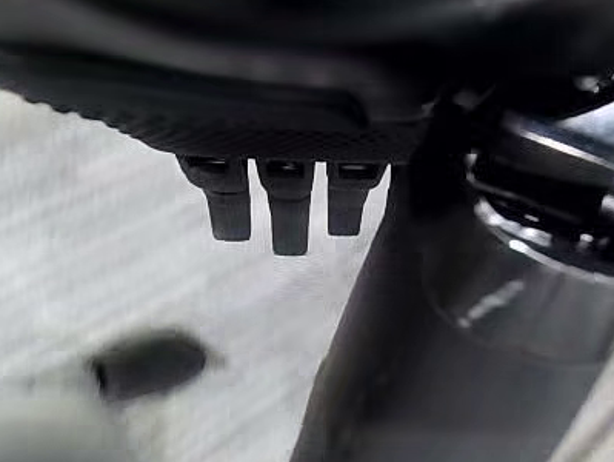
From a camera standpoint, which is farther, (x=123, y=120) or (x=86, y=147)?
(x=86, y=147)

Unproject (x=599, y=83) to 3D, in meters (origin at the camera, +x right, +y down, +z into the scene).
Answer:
(0.038, -0.019, 0.059)

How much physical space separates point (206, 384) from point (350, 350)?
567 millimetres

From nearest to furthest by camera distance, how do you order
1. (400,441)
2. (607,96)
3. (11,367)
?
(607,96)
(400,441)
(11,367)

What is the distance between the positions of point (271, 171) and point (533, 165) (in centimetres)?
7.2

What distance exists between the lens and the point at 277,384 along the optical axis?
631 mm

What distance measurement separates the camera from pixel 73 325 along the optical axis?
0.583 m

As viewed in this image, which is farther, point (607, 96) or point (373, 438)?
point (373, 438)

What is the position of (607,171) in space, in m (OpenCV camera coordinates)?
(0.041, -0.008, 0.061)

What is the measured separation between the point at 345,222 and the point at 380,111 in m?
0.084

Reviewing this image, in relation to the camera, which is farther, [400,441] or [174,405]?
[174,405]

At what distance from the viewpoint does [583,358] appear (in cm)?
6.3

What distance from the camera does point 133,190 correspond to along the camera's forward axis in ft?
2.027

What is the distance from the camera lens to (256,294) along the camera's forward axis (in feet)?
2.094

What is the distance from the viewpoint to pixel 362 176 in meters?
0.110

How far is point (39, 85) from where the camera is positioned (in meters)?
0.066

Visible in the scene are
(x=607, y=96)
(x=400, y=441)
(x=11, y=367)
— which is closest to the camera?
(x=607, y=96)

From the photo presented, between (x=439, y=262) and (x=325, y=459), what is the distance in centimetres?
5.1

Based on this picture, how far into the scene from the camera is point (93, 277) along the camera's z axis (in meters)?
0.595

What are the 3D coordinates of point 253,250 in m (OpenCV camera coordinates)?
(-0.072, 0.027, 0.643)

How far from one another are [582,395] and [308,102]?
5.9cm

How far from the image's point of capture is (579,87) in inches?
2.33

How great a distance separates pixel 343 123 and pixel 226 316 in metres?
0.581
